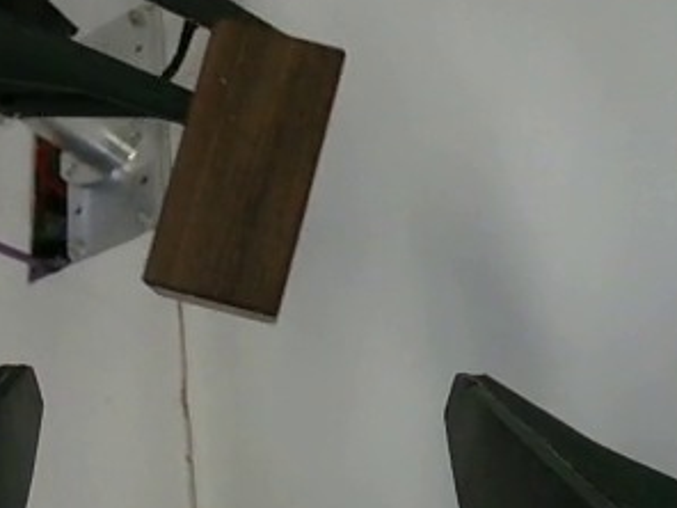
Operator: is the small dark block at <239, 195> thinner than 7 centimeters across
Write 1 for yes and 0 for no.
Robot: 1
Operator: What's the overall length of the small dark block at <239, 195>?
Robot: 6.0 centimeters
